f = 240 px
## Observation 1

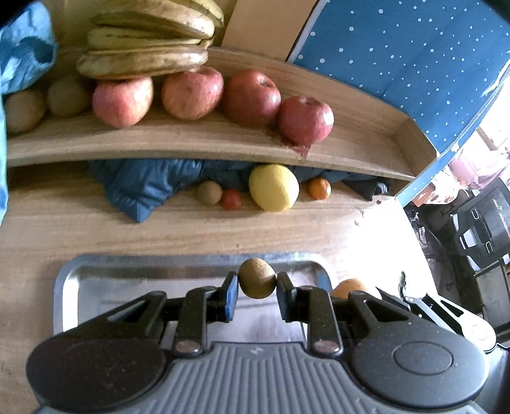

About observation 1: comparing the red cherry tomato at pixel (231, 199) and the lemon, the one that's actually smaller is the red cherry tomato.
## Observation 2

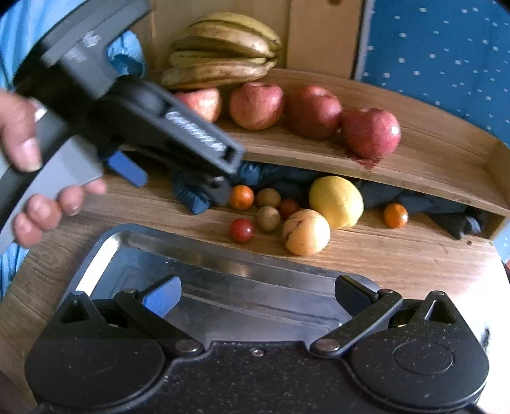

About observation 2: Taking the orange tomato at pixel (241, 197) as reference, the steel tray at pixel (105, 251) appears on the left side in the photo.
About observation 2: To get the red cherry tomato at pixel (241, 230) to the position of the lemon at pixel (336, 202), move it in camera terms 9.7cm to the right, 2.9cm up and 0.7cm back.
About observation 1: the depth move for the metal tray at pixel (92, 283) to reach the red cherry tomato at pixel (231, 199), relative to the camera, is farther
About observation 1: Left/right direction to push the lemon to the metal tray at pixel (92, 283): left.
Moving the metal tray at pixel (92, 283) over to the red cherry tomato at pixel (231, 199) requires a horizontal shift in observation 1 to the right.
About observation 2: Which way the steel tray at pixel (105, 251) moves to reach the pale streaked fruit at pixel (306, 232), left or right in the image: right.
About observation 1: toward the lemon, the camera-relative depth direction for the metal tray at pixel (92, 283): farther
